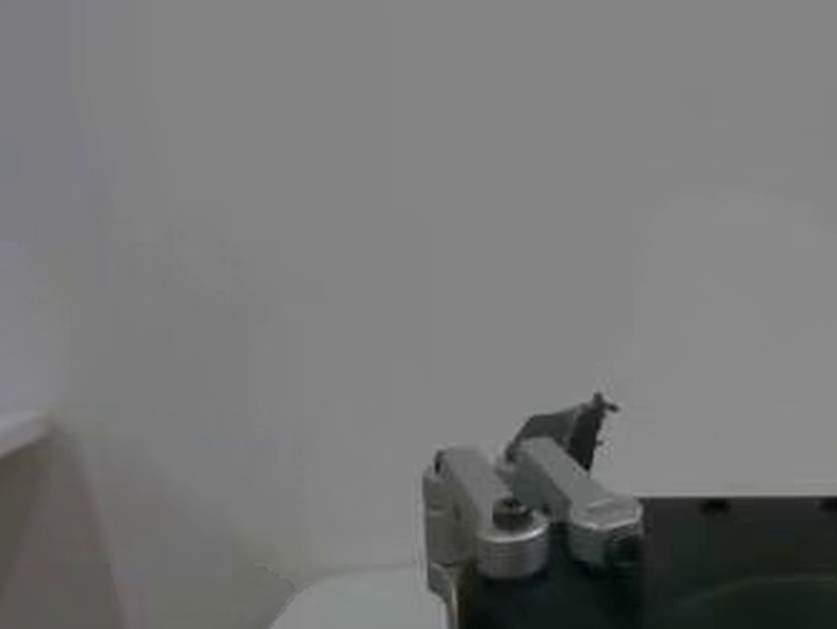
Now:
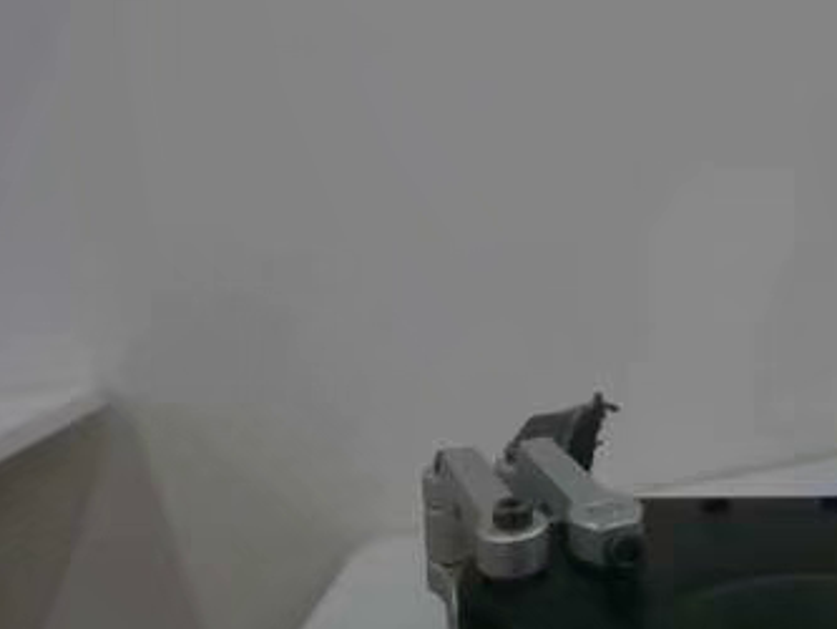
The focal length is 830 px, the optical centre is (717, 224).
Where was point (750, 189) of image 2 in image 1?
[714, 234]
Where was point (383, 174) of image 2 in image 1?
[343, 207]
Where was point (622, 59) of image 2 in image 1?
[589, 99]
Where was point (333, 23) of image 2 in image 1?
[299, 54]
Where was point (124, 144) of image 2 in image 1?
[80, 168]
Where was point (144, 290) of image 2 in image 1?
[93, 316]
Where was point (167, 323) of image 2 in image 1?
[115, 350]
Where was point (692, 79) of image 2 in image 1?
[659, 122]
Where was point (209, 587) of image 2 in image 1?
[145, 624]
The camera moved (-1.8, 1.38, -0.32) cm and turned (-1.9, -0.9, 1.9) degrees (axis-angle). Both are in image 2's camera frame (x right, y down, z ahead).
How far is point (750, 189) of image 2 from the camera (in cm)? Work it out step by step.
Match in image 1: (714, 234)
Lens distortion: small
With the camera's turn undone = (714, 234) rotated by (1.9, 0.9, -1.9) degrees = (727, 206)
Disparity in x = 727 - 750 = -23 px
Pixels from centre = 727 - 717 = 10 px
Depth = (focal length * move right - pixels from centre * move ahead) / disparity = (830 * (-1.8) - 10 * (-0.32)) / (-23) = (-1494 - (-3.2)) / (-23) = -1490.8 / (-23) = 64.8 cm
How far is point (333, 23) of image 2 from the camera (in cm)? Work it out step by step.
Match in image 1: (299, 54)
Lens distortion: small
With the camera's turn undone = (299, 54) rotated by (1.9, 0.9, -1.9) degrees = (306, 40)
Disparity in x = 306 - 333 = -27 px
Pixels from centre = 306 - 717 = -411 px
Depth = (focal length * move right - pixels from centre * move ahead) / disparity = (830 * (-1.8) - (-411) * (-0.32)) / (-27) = (-1494 - 131.52) / (-27) = -1625.52 / (-27) = 60.2 cm
